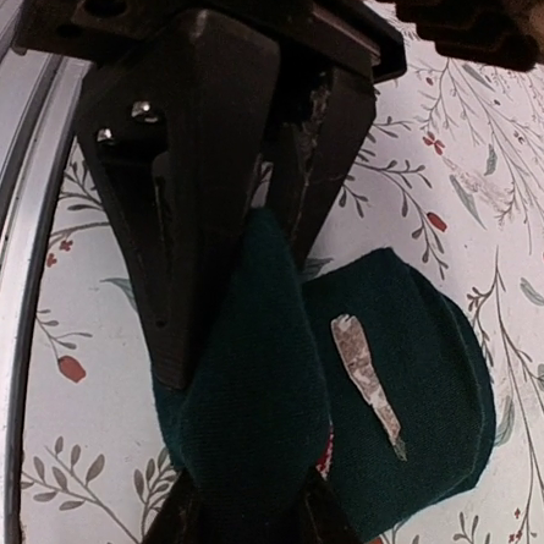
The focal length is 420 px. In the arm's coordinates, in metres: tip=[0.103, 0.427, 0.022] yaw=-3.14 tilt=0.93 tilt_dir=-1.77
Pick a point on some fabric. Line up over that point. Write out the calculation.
Fabric: at (246, 430)
Where the gripper would land: (249, 482)
Error right in the picture: about -0.006 m
Error up in the picture: about 0.012 m
Picture right, in the arm's axes = (cos(yaw), sin(yaw)) = (cos(-3.14), sin(-3.14)) = (-1.000, -0.002)
Picture up, in the arm's axes = (-sin(yaw), cos(yaw)) = (0.002, -1.000)
Move = error right * picture right + error up * picture up = -0.006 * (-1.000, -0.002) + 0.012 * (0.002, -1.000) = (0.006, -0.012) m
New position = tip + move = (0.103, 0.427) + (0.006, -0.012) = (0.109, 0.415) m
Length of the move = sqrt(0.006^2 + (-0.012)^2) = 0.013 m
Lined up already (within 0.02 m)? 0.013 < 0.02, so yes
